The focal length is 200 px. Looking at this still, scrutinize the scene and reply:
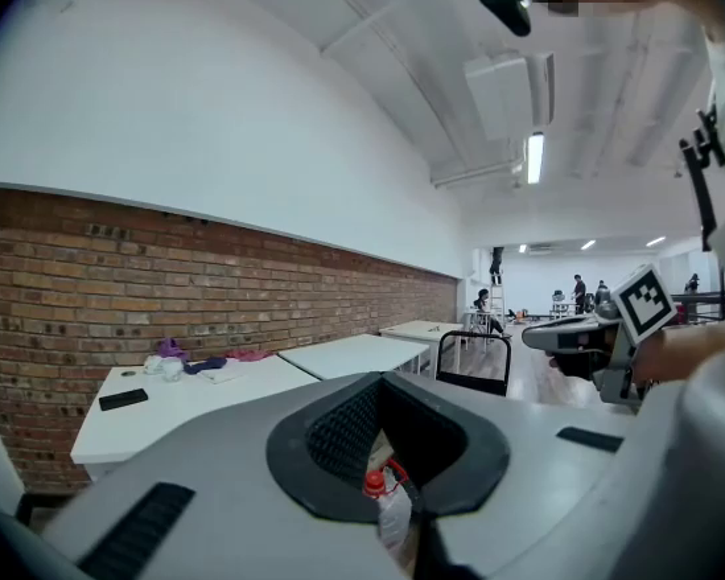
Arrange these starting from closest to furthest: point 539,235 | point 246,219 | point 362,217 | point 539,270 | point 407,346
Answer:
1. point 246,219
2. point 407,346
3. point 362,217
4. point 539,235
5. point 539,270

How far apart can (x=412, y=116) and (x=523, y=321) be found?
577.3 centimetres

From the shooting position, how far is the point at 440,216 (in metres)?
2.75

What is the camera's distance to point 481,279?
4602 mm

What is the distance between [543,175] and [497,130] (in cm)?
237.2

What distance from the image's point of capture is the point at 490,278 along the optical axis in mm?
4912

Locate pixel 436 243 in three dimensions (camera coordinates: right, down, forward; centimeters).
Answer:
(102.3, -64.0, 259.6)

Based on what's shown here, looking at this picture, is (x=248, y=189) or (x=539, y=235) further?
(x=539, y=235)

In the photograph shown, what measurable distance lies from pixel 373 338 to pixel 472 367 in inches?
78.90

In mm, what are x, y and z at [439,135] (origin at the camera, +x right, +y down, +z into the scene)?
(946, -1953, 1993)

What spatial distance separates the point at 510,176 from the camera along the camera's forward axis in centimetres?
243.0

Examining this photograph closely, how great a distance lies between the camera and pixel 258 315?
103.5 centimetres

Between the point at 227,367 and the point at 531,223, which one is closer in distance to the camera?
the point at 227,367

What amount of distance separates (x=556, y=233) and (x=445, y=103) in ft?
9.86

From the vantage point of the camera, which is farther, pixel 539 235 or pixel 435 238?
pixel 539 235

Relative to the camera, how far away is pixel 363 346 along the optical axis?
1312mm

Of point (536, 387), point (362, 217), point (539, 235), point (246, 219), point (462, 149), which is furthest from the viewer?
point (539, 235)

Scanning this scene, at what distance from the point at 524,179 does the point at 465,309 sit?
2.69 m

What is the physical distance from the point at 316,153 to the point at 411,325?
5.888 ft

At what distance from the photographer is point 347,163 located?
1.32 metres

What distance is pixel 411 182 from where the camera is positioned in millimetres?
2083

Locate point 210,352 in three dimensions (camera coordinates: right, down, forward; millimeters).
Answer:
(-747, 311, 841)

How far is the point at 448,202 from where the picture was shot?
312.1cm
